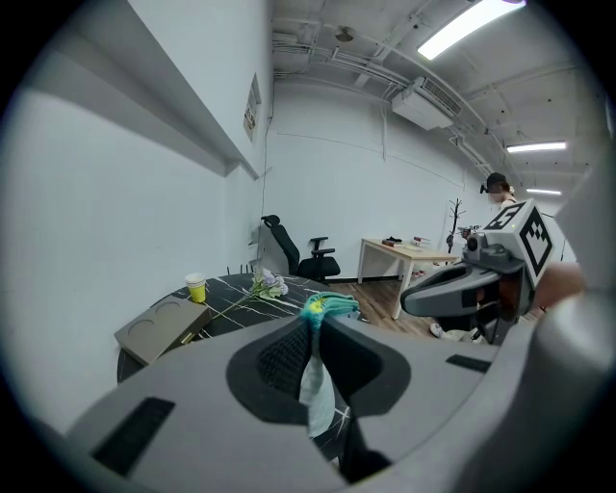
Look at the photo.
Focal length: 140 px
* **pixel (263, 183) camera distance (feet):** 6
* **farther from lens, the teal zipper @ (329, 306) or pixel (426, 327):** pixel (426, 327)
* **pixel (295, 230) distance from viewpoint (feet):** 6
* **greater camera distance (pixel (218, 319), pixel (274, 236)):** pixel (274, 236)
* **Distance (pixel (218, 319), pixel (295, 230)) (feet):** 5
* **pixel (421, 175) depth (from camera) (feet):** 7
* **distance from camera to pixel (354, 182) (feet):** 6
